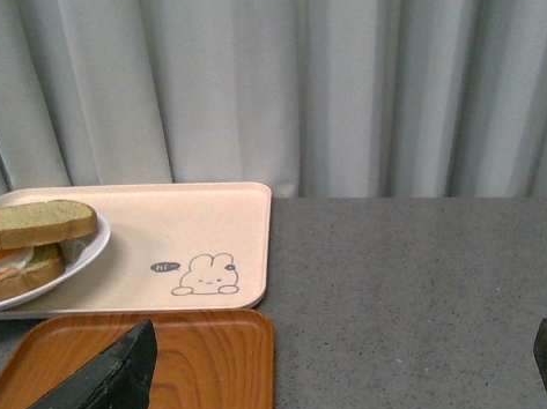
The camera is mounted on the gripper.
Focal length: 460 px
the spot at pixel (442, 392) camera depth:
0.349 m
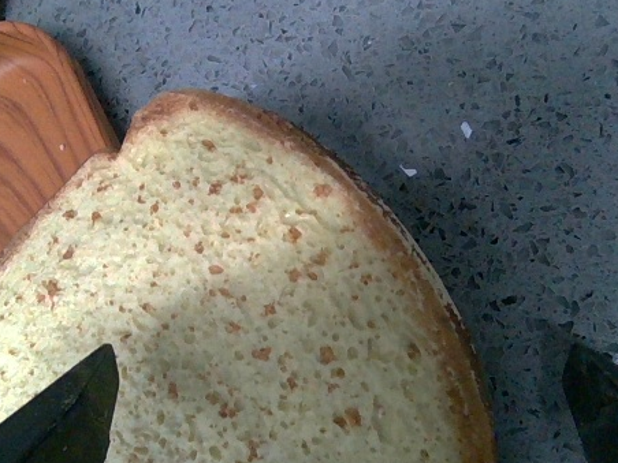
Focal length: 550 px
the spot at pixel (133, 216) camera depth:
0.106 m
